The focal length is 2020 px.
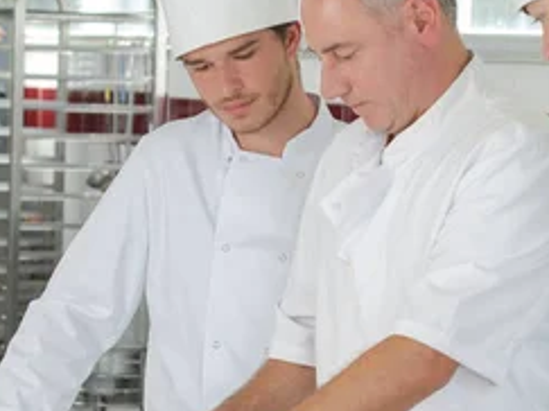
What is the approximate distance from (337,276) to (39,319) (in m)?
0.49

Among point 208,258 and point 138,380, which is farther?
point 138,380

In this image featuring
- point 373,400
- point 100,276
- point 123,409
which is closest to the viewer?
point 373,400

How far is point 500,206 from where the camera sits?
2.34 metres

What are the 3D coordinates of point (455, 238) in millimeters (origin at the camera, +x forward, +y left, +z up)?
(2346, -210, -38)

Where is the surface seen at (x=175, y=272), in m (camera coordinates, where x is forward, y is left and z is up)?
(2.98, 0.15, -0.10)

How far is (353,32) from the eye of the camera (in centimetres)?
242

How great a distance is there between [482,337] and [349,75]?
1.23 feet

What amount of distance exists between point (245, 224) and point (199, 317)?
0.16 meters

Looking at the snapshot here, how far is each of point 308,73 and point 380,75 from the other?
309 centimetres

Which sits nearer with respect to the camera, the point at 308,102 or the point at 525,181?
the point at 525,181

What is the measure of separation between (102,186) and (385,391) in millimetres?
4034

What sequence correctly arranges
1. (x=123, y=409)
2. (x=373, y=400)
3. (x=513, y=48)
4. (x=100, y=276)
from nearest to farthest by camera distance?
1. (x=373, y=400)
2. (x=100, y=276)
3. (x=513, y=48)
4. (x=123, y=409)

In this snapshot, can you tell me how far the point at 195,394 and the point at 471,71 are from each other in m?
0.71

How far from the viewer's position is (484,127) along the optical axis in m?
2.42

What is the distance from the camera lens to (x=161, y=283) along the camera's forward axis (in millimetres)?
2979

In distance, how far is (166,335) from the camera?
2982 mm

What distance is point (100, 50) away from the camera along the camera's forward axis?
6062mm

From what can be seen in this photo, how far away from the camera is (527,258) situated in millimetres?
2324

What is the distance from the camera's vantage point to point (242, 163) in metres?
2.92

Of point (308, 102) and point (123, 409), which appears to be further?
point (123, 409)

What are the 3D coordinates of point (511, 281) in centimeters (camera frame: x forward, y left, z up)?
(231, -27, -9)

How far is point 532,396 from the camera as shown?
244 centimetres
